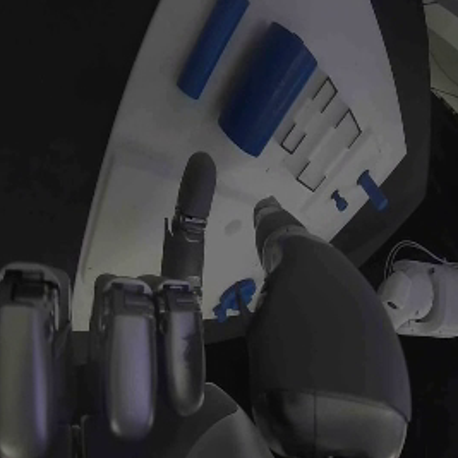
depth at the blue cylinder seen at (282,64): 10.4 centimetres
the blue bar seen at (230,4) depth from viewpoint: 8.7 centimetres
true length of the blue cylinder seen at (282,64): 6.0 centimetres
